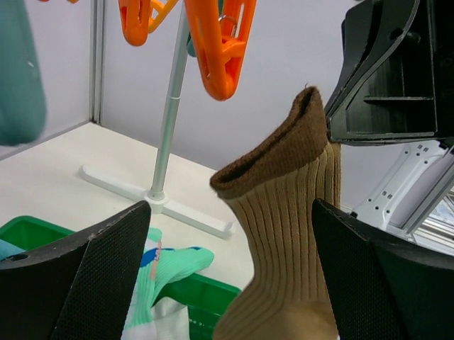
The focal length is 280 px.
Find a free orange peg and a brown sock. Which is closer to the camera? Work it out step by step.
Free orange peg: pixel (135, 10), depth ≈ 17.0 cm
Brown sock: pixel (270, 187), depth ≈ 13.1 cm
Depths: 13.1 < 17.0
Closer to the camera: brown sock
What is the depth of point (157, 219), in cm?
58.0
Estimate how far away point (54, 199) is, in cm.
55.0
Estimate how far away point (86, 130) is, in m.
0.80
